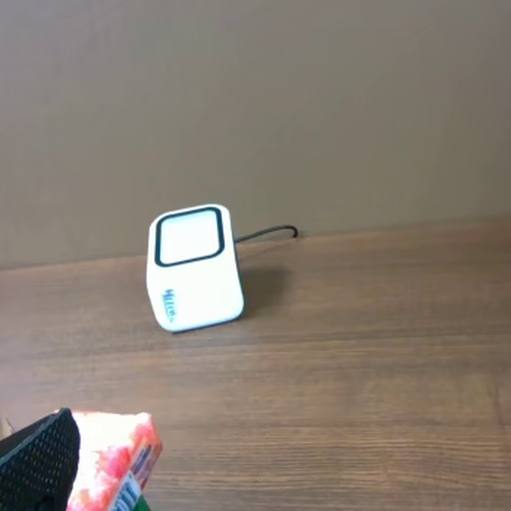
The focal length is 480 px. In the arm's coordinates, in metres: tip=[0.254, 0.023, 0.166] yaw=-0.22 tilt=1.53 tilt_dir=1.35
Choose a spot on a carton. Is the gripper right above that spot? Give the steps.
Carton: at (107, 463)
Where the gripper would land: below the picture
Error right in the picture ~ -0.093 m
Error up in the picture ~ 0.065 m
Picture right, in the arm's axes = (cos(yaw), sin(yaw)) = (cos(-0.22), sin(-0.22)) = (0.976, -0.218)
Picture up, in the arm's axes = (-sin(yaw), cos(yaw)) = (0.218, 0.976)
Move = error right * picture right + error up * picture up = -0.093 * (0.976, -0.218) + 0.065 * (0.218, 0.976) = (-0.077, 0.084) m
Goal = tip + move = (0.254, 0.023) + (-0.077, 0.084) = (0.177, 0.107) m
Length of the move = sqrt((-0.077)**2 + 0.084**2) = 0.114 m
Lined up (within 0.02 m)? 0.114 >= 0.02, so no
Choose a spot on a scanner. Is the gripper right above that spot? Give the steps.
Scanner: at (193, 267)
Where the gripper would land: below the picture
Error right in the picture ~ -0.133 m
Error up in the picture ~ 0.341 m
Picture right, in the arm's axes = (cos(yaw), sin(yaw)) = (cos(-0.22), sin(-0.22)) = (0.976, -0.218)
Picture up, in the arm's axes = (-sin(yaw), cos(yaw)) = (0.218, 0.976)
Move = error right * picture right + error up * picture up = -0.133 * (0.976, -0.218) + 0.341 * (0.218, 0.976) = (-0.055, 0.362) m
Goal = tip + move = (0.254, 0.023) + (-0.055, 0.362) = (0.199, 0.385) m
Length of the move = sqrt((-0.055)**2 + 0.362**2) = 0.366 m
Lined up (within 0.02 m)? 0.366 >= 0.02, so no
